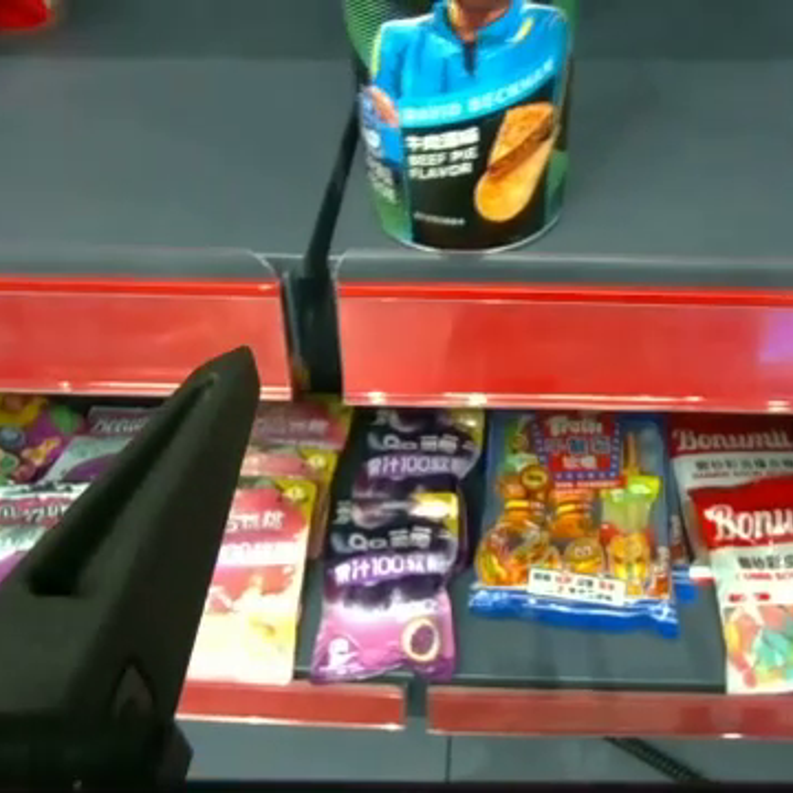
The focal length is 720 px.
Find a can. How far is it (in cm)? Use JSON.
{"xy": [465, 64], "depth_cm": 18.1}
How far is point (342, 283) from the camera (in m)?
0.223
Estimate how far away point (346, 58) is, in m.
0.313
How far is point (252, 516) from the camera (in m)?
0.592
